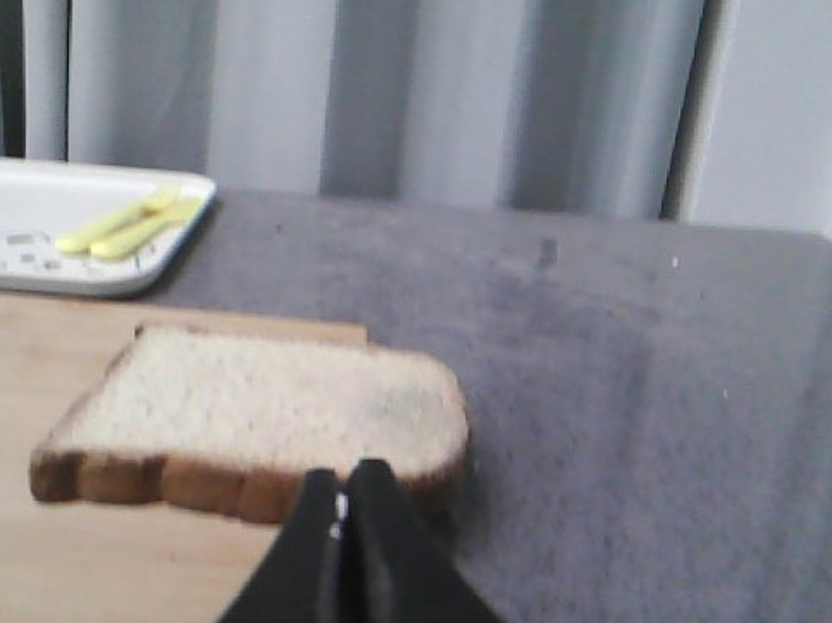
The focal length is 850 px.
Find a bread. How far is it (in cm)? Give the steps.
Pixel: (197, 420)
Endpoints: (70, 411), (464, 448)
Span in pixels = sqrt((464 - 70)**2 + (448 - 411)**2) = 396 px
True span ~ 13.5 cm
Depth = focal length * true span / span in pixels = 850 * 13.5 / 396 = 29.0 cm
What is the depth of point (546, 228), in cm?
69.5
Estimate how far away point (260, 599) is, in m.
0.080
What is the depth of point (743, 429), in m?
0.385
